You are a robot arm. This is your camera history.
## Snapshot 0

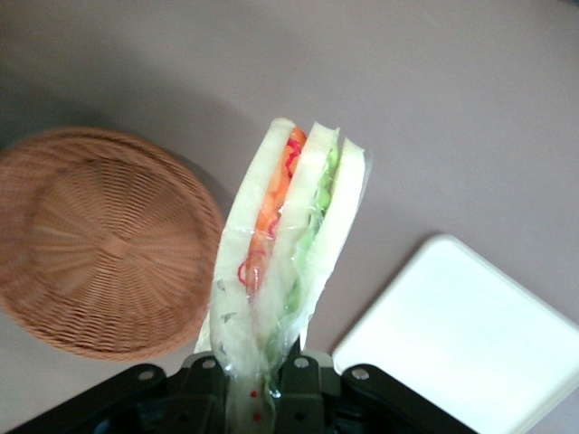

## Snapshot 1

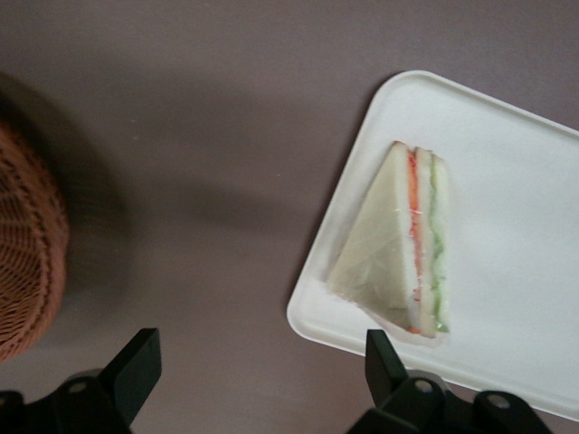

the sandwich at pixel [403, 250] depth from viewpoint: 249 mm
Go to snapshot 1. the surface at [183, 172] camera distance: 312 mm
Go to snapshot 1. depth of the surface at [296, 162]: 306 mm
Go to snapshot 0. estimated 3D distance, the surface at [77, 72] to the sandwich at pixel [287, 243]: 398 mm
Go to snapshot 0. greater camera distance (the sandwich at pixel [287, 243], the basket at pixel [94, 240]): The basket
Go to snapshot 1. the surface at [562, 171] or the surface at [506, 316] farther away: The surface at [506, 316]
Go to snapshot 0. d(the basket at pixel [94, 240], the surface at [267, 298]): 397 mm
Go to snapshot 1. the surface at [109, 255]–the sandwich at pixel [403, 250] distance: 276 mm
